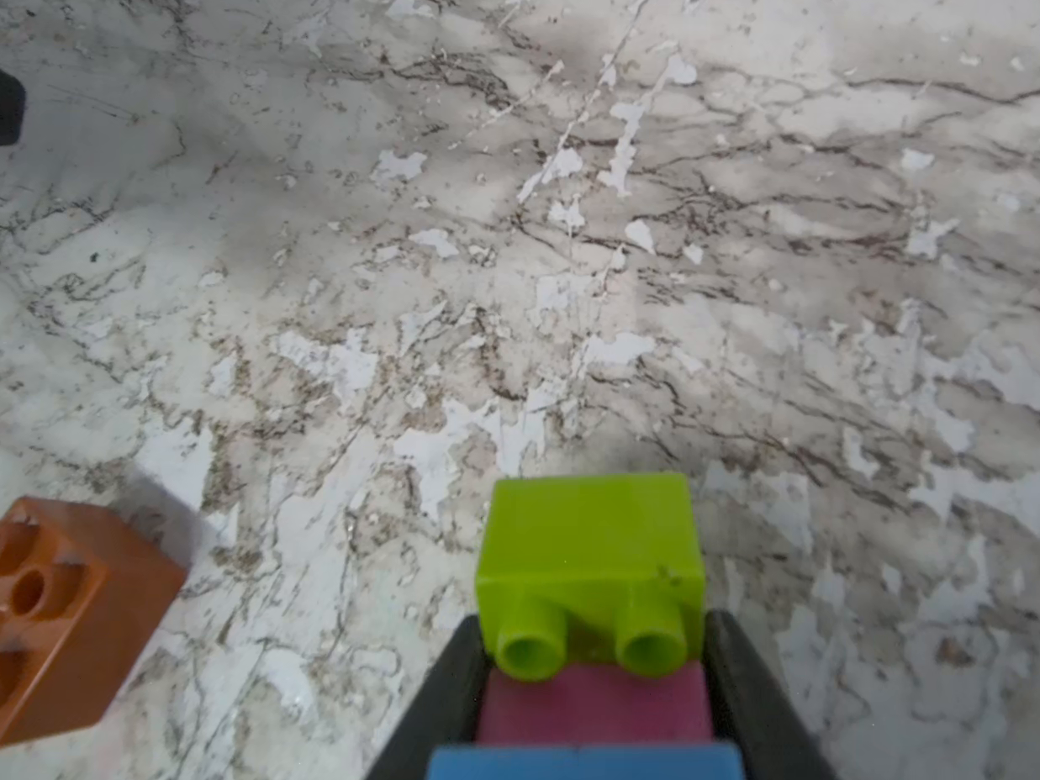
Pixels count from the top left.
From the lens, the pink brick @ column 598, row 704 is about 7.4 cm away.
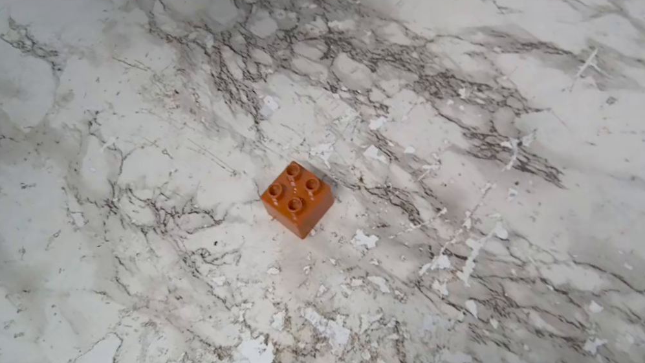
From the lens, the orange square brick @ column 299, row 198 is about 26.0 cm away.
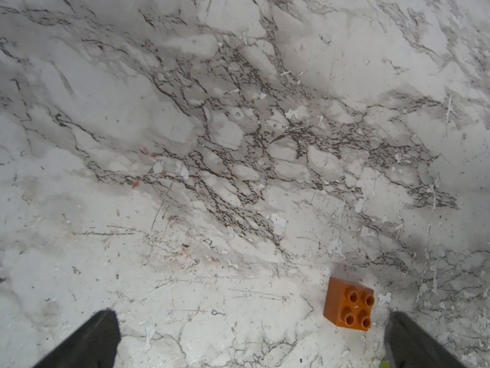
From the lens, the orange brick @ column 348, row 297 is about 21.7 cm away.
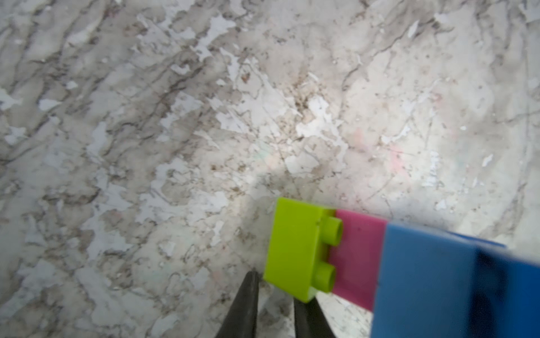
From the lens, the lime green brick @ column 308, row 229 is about 6.9 cm away.
